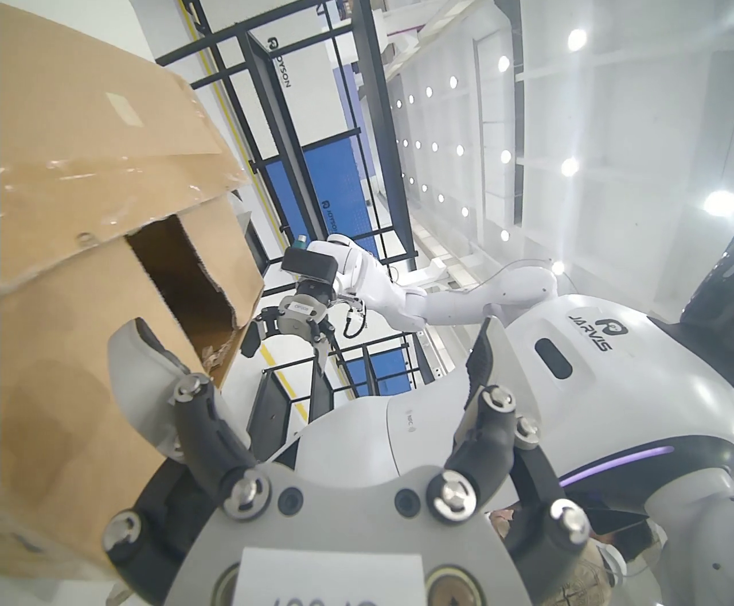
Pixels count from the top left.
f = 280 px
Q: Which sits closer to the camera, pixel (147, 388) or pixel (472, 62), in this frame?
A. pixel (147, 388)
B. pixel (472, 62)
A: A
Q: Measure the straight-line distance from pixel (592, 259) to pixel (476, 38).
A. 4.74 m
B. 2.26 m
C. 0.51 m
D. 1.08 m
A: A
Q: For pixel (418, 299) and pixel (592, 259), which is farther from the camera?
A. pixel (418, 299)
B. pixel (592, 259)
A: B
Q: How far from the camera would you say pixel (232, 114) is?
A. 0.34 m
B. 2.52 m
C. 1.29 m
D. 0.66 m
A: B
